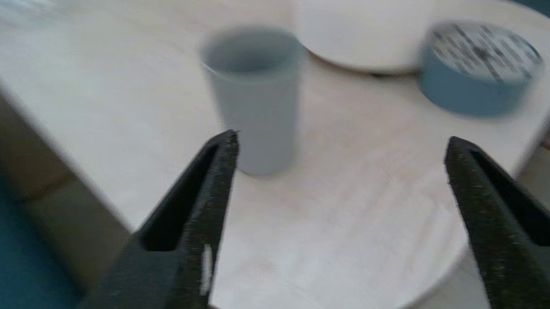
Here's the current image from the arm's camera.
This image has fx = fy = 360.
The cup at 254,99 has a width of 7.6 centimetres.
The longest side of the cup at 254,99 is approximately 13.8 centimetres.
